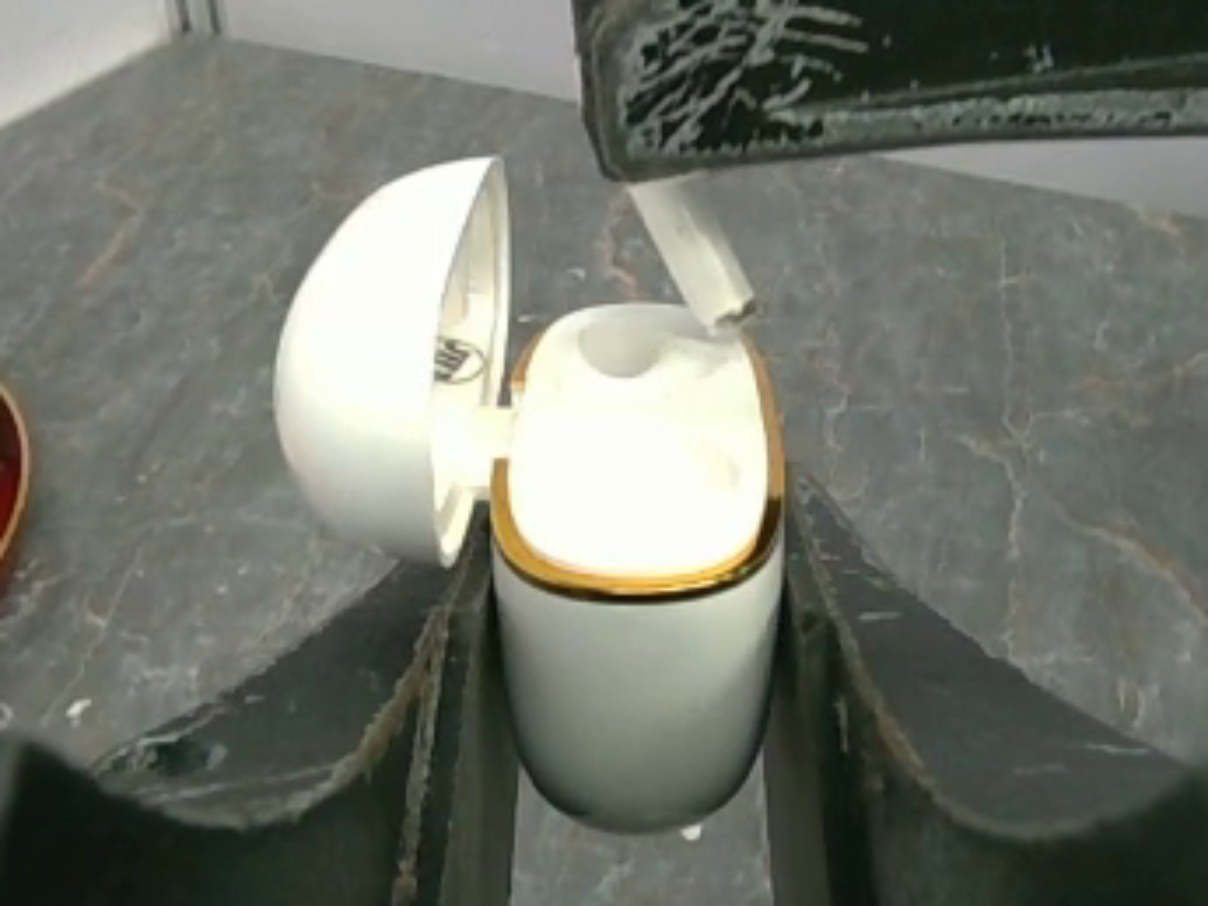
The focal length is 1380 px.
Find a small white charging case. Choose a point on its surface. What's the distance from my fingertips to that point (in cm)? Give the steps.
Where the fingertips would meet: at (649, 499), depth: about 14.9 cm
Small white charging case: at (625, 470), depth: about 10.4 cm
Ahead = object depth - fingertip depth = 10.4 - 14.9 = -4.5 cm
Right of the fingertips: about -0.1 cm
Down from the fingertips: about -0.8 cm
Straight-line distance = sqrt(ahead^2 + right^2 + down^2) = sqrt((-4.5)^2 + (-0.1)^2 + (-0.8)^2) = 4.6 cm
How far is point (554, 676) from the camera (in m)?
0.100
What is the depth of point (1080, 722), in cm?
8.4
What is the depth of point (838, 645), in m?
0.096
